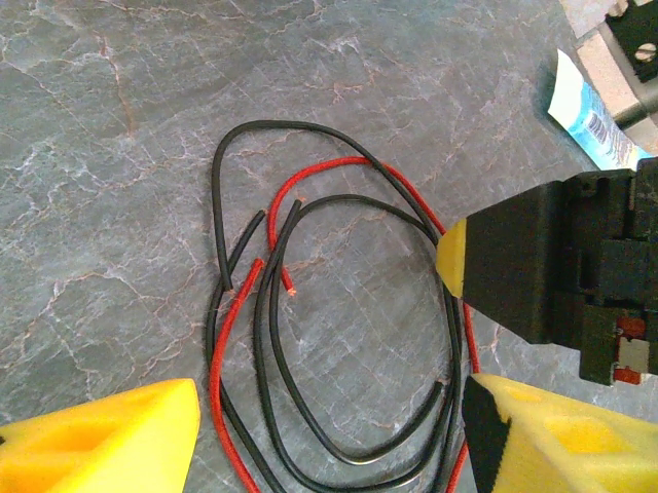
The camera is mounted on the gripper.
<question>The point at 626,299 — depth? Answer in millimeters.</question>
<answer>I'd estimate 114 mm.</answer>
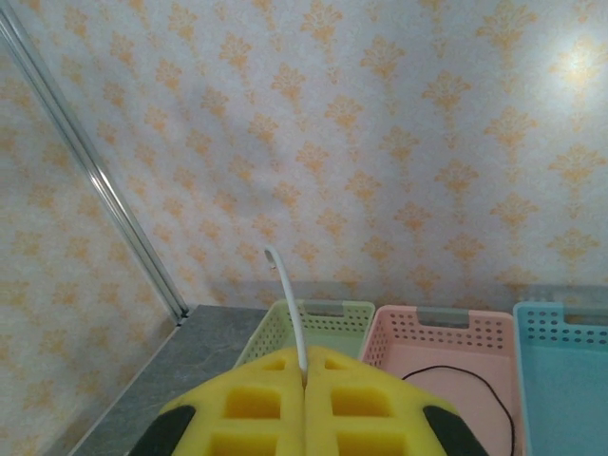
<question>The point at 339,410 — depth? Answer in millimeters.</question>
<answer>I'd estimate 72 mm.</answer>
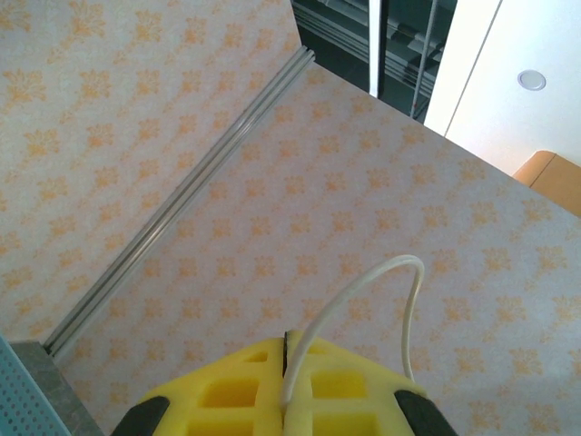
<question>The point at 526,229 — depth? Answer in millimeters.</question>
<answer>I'd estimate 705 mm.</answer>
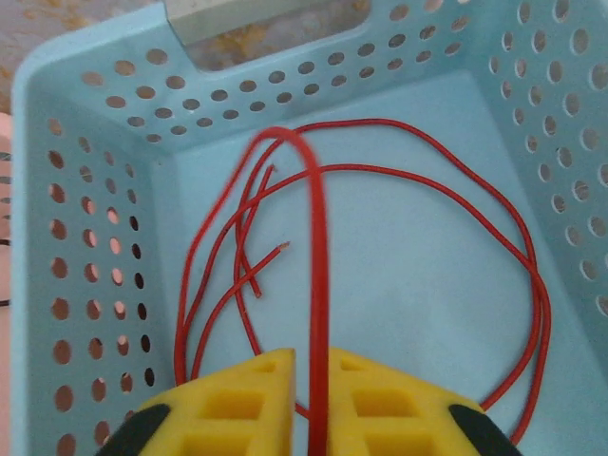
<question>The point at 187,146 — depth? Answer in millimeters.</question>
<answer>I'd estimate 211 mm.</answer>
